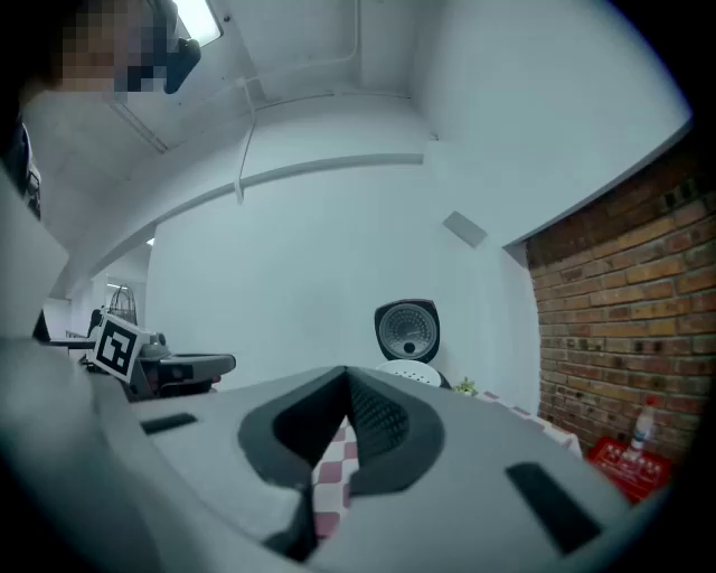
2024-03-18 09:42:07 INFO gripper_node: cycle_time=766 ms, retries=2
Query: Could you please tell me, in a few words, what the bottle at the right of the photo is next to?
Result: The brick wall
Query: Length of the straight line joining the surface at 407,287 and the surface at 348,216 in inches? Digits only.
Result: 19.3
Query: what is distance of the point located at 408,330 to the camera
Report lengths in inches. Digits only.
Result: 25.9
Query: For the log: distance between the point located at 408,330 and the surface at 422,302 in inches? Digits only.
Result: 5.1
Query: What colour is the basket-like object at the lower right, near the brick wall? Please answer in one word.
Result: Red
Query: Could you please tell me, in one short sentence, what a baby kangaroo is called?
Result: A baby kangaroo is called a joey.
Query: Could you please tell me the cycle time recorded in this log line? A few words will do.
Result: 766 ms
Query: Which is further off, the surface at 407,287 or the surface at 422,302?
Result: surface at 407,287
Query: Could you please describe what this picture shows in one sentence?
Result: A wide-angle view past a grey gripper shows a room with pale walls, a brick section on the right, a dark round-faced object standing upright, and a black-and-white square marker on the left.
